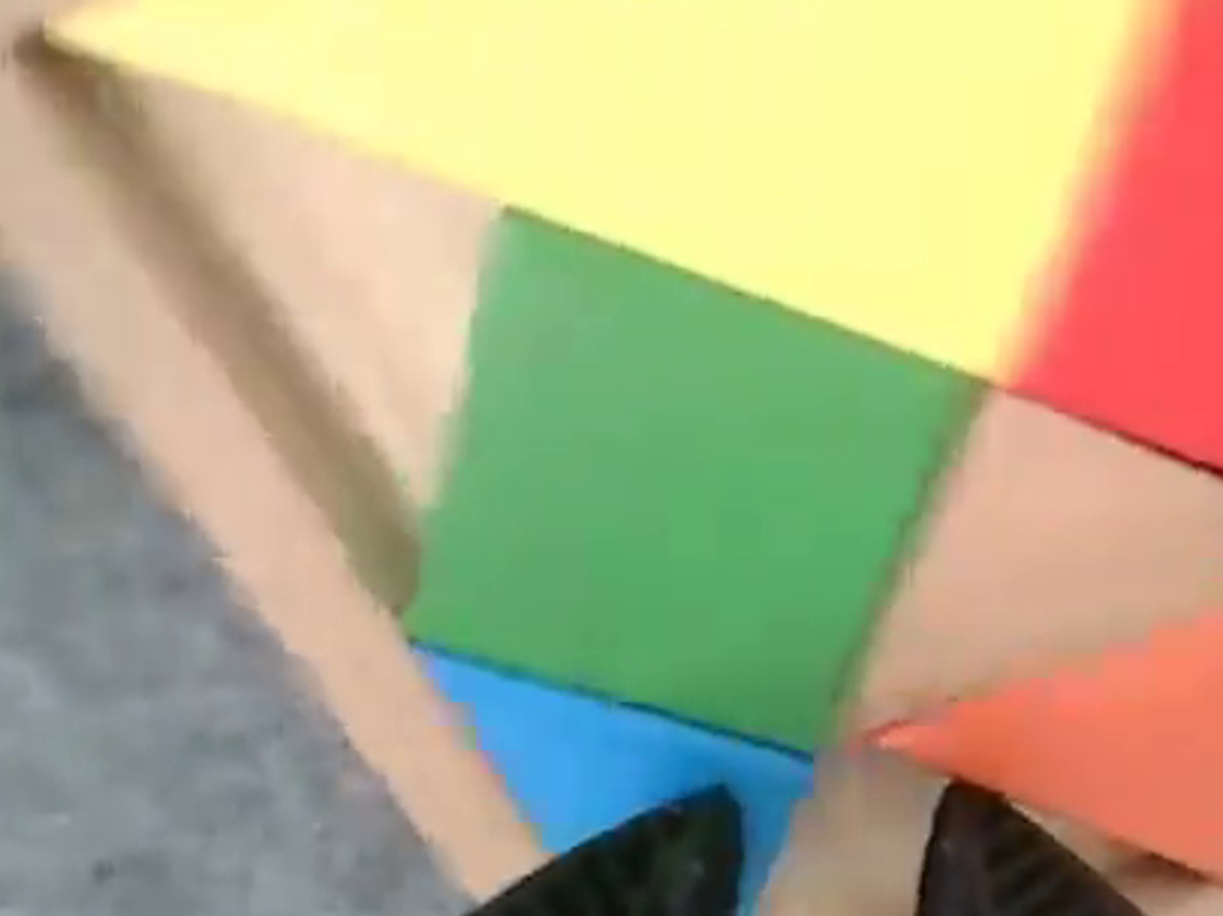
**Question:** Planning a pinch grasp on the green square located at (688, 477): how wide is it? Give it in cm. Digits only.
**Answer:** 3.7

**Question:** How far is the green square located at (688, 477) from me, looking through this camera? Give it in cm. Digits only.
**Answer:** 11.0

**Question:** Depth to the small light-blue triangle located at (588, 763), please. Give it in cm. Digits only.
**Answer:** 12.3

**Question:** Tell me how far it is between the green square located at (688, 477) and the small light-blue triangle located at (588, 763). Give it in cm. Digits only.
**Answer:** 2.9

